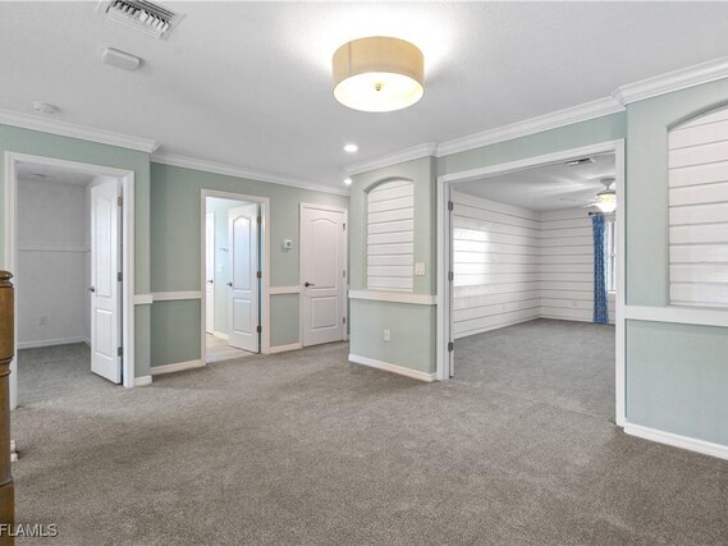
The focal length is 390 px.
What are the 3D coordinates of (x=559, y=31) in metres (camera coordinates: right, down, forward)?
(1.08, -1.34, 2.14)

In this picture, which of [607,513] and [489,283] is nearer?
[607,513]

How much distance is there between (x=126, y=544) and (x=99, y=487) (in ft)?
1.99

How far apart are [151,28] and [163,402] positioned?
2.95 metres

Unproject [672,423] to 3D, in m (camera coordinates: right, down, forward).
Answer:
(2.11, 1.03, 2.62)

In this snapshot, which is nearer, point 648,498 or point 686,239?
point 648,498

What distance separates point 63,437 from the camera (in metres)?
2.86

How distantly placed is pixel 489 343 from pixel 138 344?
188 inches

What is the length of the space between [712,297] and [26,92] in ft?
16.7

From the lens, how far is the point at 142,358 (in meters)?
4.21

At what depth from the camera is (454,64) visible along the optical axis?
2507mm

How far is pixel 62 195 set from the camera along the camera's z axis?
6362mm

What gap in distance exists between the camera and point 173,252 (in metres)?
4.74

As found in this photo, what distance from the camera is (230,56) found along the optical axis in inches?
96.6

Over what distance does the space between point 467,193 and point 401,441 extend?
5029mm

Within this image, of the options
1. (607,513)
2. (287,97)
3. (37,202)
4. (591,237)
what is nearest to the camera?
(607,513)

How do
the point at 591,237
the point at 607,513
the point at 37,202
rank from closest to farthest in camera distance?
1. the point at 607,513
2. the point at 37,202
3. the point at 591,237

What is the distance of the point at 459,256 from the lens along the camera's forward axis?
662cm

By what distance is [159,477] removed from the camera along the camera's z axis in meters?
2.32

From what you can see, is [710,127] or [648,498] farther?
[710,127]

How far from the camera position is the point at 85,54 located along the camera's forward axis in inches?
98.2

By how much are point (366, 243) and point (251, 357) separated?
7.13 feet

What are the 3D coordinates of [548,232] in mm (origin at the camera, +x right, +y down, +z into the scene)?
(4247, -943, 8921)
